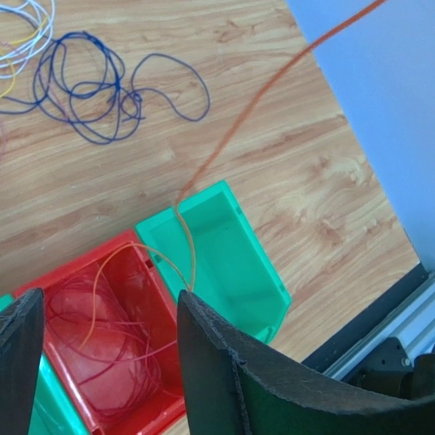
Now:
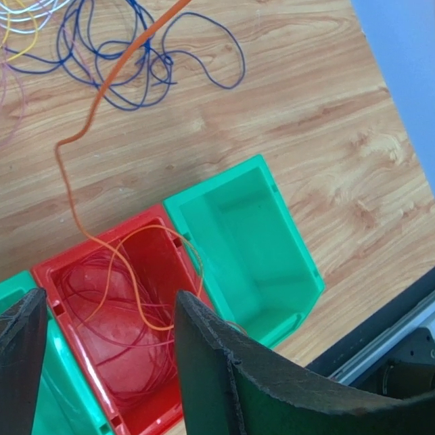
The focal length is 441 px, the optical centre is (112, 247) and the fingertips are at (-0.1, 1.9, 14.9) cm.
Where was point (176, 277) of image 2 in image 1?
[152, 297]
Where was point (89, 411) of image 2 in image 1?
[72, 425]
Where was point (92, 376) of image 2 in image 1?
[74, 392]
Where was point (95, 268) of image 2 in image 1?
[74, 292]
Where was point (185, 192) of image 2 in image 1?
[156, 217]
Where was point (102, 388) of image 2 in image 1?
[83, 403]
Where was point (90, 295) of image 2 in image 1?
[71, 317]
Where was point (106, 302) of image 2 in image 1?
[86, 323]
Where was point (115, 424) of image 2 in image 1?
out of view
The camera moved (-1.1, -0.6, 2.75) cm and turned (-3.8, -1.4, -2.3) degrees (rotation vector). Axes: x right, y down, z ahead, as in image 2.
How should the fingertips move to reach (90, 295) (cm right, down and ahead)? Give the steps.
Match in image 1: (71, 317)
Lens distortion: small
Without the rotation = (71, 317) rotated by (3.8, 1.4, 2.3) degrees = (80, 286)
Parallax in x = 80 - 90 = -10 px
Pixels from centre = 80 - 112 = -32 px
Depth = (focal length * move right - pixels from centre * move ahead) / parallax = (441 * (-1.1) - (-32) * 2.75) / (-10) = (-485.1 - (-88)) / (-10) = -397.1 / (-10) = 39.7 cm
Right of the camera = (x - centre x) * depth / focal length = (90 - 112) * 39.7 / 441 = -2.0 cm
Down from the camera = (y - centre y) * depth / focal length = (295 - 247) * 39.7 / 441 = 4.3 cm
Offset = (right, down, depth) - fingertips = (-2.0, 4.3, 39.7) - (-0.1, 1.9, 14.9) = (-1.9, 2.4, 24.8) cm
Between the fingers? no
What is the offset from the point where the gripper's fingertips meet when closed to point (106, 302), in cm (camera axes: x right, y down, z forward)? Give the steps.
Match in image 1: (86, 323)
Lens distortion: small, but there's too little parallax to triangulate reliably
Depth by eye: about 40.3 cm
Right of the camera = (x - centre x) * depth / focal length = (106 - 112) * 40.3 / 441 = -0.5 cm
Down from the camera = (y - centre y) * depth / focal length = (302 - 247) * 40.3 / 441 = 5.0 cm
Offset = (right, down, depth) - fingertips = (-0.5, 5.0, 40.3) - (-0.1, 1.9, 14.9) = (-0.4, 3.1, 25.4) cm
Between the fingers? no
